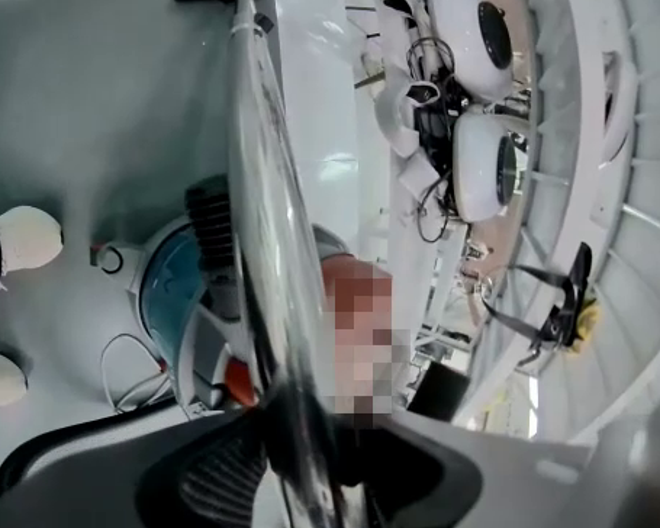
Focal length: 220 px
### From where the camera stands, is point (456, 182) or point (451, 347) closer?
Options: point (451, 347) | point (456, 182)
point (456, 182)

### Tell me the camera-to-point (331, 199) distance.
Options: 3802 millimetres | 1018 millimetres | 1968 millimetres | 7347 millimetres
1018 millimetres

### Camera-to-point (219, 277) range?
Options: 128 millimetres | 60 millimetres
128 millimetres

